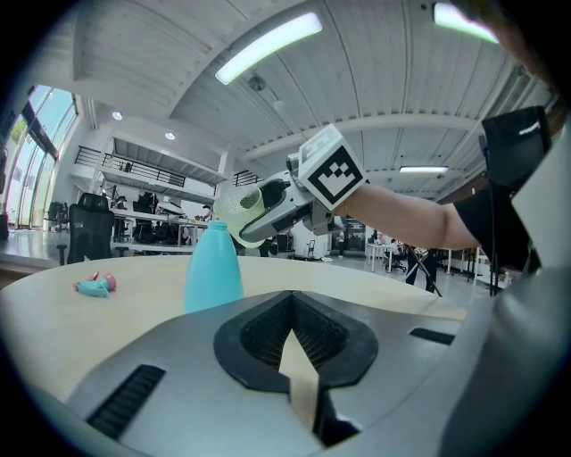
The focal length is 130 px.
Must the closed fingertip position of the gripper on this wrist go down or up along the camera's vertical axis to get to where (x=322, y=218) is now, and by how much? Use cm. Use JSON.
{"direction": "up", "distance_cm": 6.3}

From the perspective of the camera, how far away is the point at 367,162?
2.94 meters

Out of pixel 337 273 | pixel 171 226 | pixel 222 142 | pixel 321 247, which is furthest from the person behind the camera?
pixel 321 247

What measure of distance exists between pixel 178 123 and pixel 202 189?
4.13 m

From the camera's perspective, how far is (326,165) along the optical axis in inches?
5.19

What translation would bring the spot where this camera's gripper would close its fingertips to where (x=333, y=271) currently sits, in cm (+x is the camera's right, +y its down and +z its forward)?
(17.1, 13.0, 39.1)

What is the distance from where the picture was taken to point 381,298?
0.771 ft

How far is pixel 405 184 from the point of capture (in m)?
3.62

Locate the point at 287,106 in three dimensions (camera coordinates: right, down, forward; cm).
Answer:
(-0.4, -187.4, 170.6)

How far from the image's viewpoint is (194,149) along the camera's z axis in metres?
4.50

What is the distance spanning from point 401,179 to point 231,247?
5.14 meters

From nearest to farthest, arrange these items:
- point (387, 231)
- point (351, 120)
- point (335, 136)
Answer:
point (335, 136)
point (387, 231)
point (351, 120)

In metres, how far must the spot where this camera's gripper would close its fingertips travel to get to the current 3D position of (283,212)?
0.09

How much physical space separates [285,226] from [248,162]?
11.814ft

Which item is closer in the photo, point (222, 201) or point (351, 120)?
point (222, 201)

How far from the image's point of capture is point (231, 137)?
2469 millimetres

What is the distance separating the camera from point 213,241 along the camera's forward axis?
0.462 ft

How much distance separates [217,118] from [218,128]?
0.899ft

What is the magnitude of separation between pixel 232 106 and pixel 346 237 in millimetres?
6048

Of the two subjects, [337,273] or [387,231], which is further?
[337,273]

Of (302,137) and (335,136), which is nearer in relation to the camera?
(335,136)

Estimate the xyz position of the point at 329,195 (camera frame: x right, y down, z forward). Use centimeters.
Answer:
(4.9, -3.6, 15.3)

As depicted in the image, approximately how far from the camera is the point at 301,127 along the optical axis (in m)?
2.15

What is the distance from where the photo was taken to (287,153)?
9.955 feet

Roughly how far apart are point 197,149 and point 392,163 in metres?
6.85

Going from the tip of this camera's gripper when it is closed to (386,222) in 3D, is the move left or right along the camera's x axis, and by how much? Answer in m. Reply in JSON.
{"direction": "right", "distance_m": 0.149}

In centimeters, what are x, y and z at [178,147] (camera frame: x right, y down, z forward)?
(-484.8, -346.5, 449.1)
